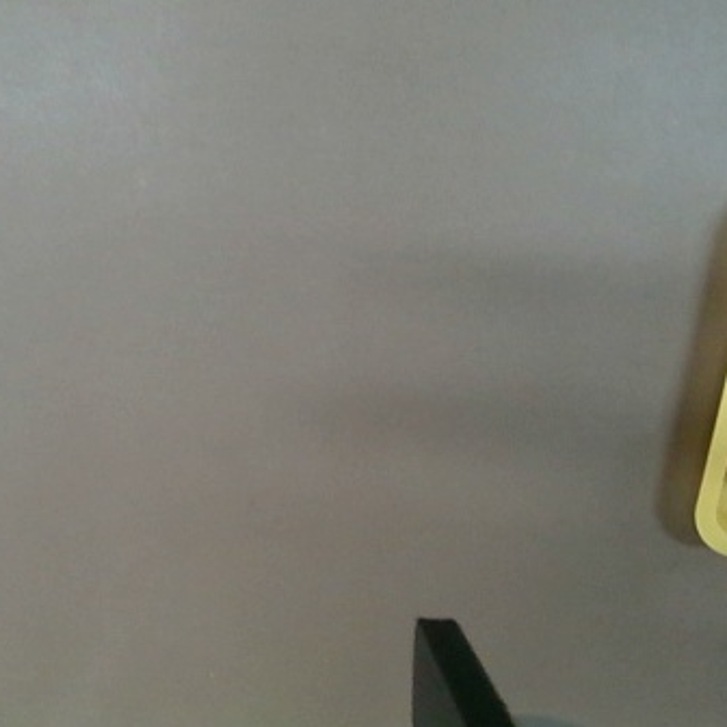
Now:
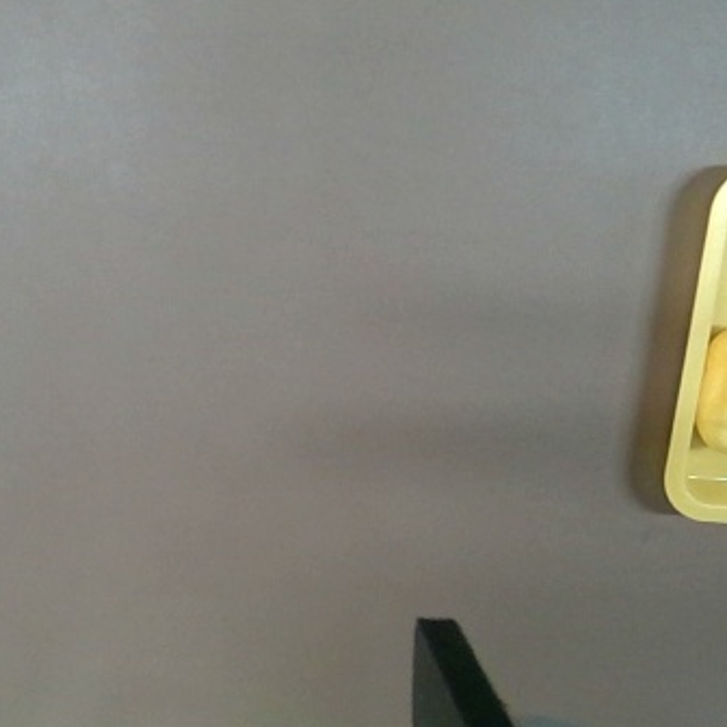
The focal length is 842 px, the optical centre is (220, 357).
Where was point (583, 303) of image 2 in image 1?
[619, 330]
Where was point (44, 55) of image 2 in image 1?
[71, 58]
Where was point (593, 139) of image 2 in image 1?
[639, 161]
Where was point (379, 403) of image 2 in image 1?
[404, 424]
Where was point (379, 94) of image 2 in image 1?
[417, 108]
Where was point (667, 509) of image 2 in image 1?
[696, 542]
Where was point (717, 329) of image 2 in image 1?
out of view
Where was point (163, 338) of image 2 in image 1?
[185, 351]
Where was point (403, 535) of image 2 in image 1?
[423, 557]
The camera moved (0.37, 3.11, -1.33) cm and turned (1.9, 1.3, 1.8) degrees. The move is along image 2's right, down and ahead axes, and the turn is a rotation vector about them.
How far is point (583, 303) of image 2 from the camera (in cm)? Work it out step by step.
In image 1: (619, 330)
Lens distortion: small
With the camera's turn undone = (619, 330) rotated by (-1.9, -1.3, -1.8) degrees = (595, 346)
Parallax in y = 346 - 303 = 43 px
Pixels from centre = 346 - 357 = -11 px
Depth = (focal length * move down - pixels from centre * move ahead) / parallax = (842 * 3.11 - (-11) * (-1.33)) / 43 = (2618.62 - 14.63) / 43 = 2603.99 / 43 = 60.6 cm
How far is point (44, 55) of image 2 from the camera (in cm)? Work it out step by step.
In image 1: (71, 58)
Lens distortion: small
With the camera's turn undone = (71, 58) rotated by (-1.9, -1.3, -1.8) degrees = (44, 93)
Parallax in y = 93 - 55 = 38 px
Pixels from centre = 93 - 357 = -264 px
Depth = (focal length * move down - pixels from centre * move ahead) / parallax = (842 * 3.11 - (-264) * (-1.33)) / 38 = (2618.62 - 351.12) / 38 = 2267.5 / 38 = 59.7 cm
